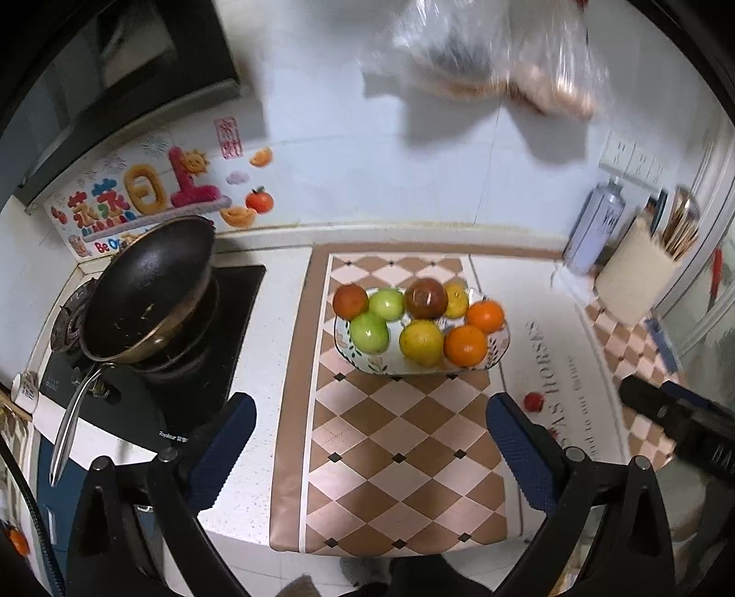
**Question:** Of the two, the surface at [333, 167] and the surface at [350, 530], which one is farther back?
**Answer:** The surface at [333, 167]

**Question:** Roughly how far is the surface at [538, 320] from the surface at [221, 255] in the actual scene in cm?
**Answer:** 68.9 centimetres

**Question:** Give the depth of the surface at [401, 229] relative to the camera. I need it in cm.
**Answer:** 55.8 centimetres

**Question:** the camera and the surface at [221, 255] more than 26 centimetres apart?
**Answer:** Yes

